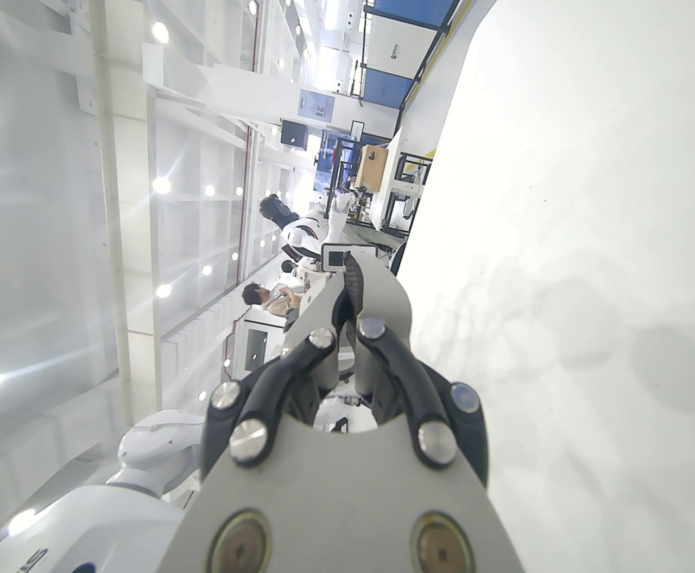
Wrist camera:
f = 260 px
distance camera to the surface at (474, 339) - 10.1 inches.
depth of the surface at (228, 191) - 169.4 inches.
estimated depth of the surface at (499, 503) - 7.2 inches.
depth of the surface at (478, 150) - 13.2 inches.
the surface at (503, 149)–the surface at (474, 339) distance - 8.4 inches.
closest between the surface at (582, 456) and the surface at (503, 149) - The surface at (582, 456).
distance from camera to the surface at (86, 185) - 97.0 inches.
